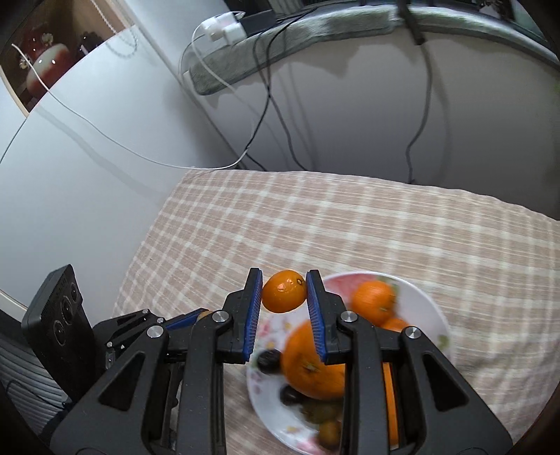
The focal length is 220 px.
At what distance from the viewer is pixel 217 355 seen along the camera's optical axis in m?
0.061

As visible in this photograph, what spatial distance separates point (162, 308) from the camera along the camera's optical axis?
28.1cm

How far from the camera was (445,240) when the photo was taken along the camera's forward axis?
0.175 meters

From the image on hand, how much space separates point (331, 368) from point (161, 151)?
50.0 cm

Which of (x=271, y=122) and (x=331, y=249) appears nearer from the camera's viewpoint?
(x=331, y=249)

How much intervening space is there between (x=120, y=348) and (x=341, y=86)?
45.4cm

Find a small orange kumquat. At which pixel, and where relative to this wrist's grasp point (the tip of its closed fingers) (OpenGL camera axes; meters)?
[284, 290], offset (0.001, -0.002, 0.015)

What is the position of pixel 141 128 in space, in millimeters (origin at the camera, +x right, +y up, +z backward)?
(-302, 200, -362)

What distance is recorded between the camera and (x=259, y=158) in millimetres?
575

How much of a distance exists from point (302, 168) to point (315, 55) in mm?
300

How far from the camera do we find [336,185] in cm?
27.3

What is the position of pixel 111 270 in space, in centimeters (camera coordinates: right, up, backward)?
(-36.9, -10.8, -35.3)

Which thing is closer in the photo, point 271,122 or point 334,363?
point 334,363

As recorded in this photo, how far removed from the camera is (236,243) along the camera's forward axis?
0.954 feet

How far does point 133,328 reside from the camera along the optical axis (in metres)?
0.149

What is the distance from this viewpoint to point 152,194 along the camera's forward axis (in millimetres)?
421

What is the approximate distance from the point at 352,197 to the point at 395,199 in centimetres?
5.3

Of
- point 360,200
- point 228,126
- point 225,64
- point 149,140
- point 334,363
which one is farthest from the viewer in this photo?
point 228,126
